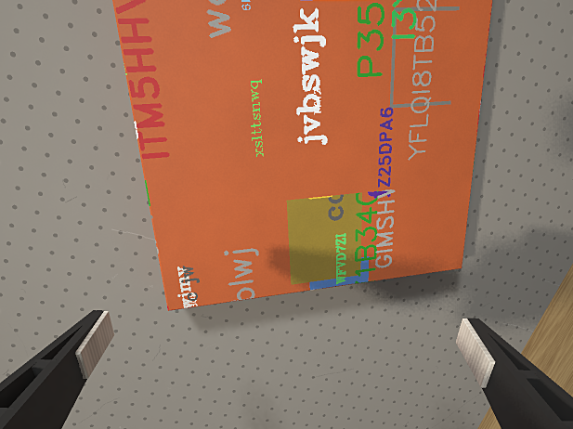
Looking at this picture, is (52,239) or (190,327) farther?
(190,327)

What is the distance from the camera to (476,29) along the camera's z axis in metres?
0.169

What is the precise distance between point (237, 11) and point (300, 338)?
180 mm

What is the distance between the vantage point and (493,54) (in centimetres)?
19.8

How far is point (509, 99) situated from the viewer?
20.8 cm

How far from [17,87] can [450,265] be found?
0.760ft

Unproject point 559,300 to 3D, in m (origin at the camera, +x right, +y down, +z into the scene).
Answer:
(0.824, 0.260, 1.099)

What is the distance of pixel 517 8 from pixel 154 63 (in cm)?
18.6

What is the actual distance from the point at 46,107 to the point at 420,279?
8.81 inches

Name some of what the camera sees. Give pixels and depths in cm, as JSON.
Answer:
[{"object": "box", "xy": [303, 123], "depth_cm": 16.6}]

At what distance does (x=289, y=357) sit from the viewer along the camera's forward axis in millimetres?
229

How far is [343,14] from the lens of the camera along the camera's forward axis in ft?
0.512

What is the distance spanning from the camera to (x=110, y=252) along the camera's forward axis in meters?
0.188

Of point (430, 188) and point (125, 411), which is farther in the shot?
point (125, 411)

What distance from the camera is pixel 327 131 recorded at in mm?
169

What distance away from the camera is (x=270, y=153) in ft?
0.547

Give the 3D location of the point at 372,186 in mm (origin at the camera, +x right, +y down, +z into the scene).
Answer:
(43, -14, 182)
